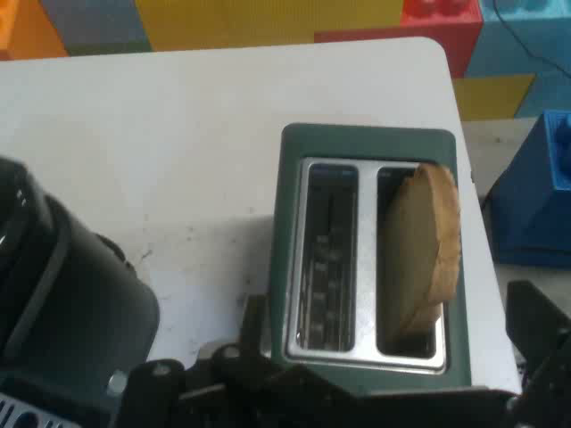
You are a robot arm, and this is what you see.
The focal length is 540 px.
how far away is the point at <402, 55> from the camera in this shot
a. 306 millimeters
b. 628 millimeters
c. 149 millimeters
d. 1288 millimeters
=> b.
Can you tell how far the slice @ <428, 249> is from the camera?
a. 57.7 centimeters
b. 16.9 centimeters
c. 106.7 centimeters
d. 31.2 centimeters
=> d.
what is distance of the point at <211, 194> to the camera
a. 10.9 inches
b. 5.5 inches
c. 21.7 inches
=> c.
